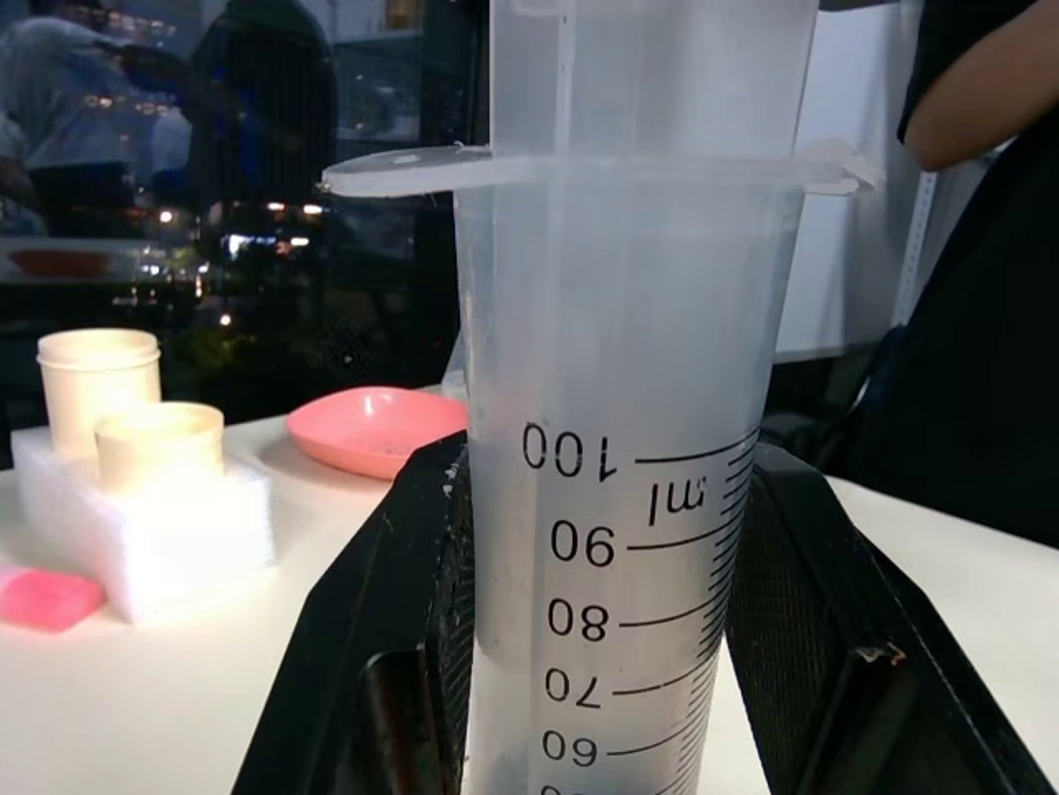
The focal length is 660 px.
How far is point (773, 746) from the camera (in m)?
0.072
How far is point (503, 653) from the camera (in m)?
0.079
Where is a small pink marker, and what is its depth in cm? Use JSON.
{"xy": [38, 600], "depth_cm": 31.4}
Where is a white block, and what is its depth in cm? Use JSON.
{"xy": [162, 550], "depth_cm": 31.5}
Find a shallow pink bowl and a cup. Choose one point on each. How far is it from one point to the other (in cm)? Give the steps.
Shallow pink bowl: pixel (361, 431), depth ≈ 55.5 cm
Cup: pixel (101, 371), depth ≈ 35.2 cm
Difference across the image ≈ 9.9 cm
Depth difference = 55.5 − 35.2 = 20.3 cm
Straight-line distance = √(difference across the image² + depth difference²) = √(9.9² + 20.3²) = 22.6 cm
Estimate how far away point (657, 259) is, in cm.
6.2
